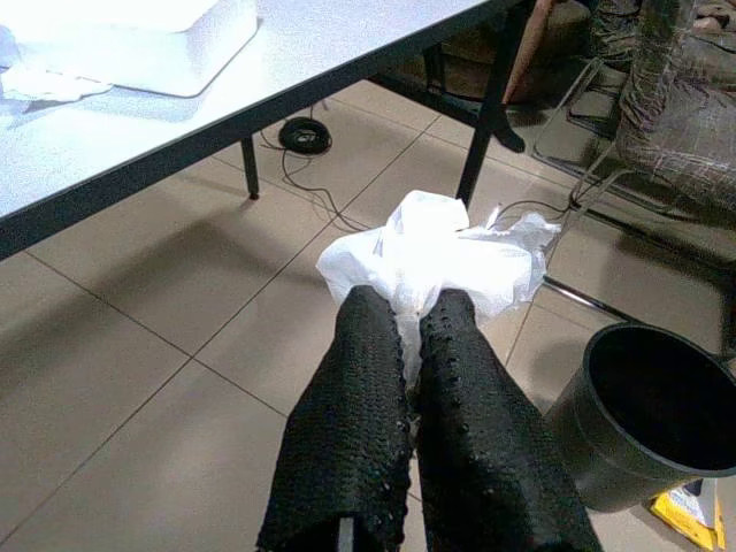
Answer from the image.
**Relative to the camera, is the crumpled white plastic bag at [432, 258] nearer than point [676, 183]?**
Yes.

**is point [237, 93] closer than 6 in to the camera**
No.

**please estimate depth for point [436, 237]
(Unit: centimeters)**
9.4 cm.

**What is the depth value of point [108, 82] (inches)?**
9.3 in.

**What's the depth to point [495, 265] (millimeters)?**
95 mm.

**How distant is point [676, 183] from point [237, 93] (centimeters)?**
88.6 cm.

